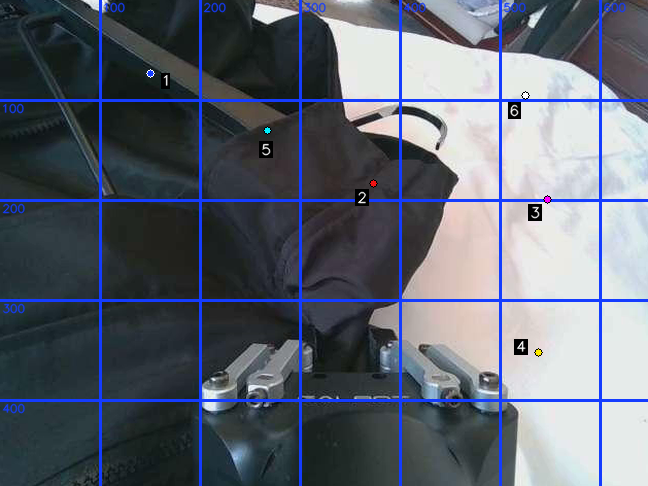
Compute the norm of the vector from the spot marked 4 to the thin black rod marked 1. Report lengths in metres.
0.351 m
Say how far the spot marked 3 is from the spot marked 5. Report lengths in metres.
0.429 m
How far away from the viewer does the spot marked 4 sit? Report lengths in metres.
0.327 m
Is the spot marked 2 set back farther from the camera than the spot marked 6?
no
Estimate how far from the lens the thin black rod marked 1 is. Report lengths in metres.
0.247 m
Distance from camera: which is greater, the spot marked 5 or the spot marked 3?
the spot marked 3
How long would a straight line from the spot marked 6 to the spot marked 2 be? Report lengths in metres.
0.791 m
